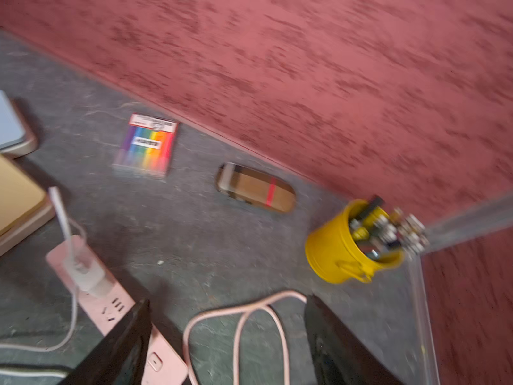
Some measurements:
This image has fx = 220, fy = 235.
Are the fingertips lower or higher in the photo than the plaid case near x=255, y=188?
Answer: Lower.
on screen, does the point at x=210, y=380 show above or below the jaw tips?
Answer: Below.
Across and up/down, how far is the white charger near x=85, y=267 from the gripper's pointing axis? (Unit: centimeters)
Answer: Left: 15.0 centimeters, then down: 8.3 centimeters.
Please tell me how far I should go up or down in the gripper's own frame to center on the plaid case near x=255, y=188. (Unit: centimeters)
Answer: Down: 9.4 centimeters.
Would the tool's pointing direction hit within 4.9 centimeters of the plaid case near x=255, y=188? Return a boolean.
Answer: False
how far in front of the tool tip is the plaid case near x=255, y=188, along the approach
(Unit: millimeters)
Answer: 305 millimeters.
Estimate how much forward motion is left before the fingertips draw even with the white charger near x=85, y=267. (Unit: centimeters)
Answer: 10.6 centimeters.
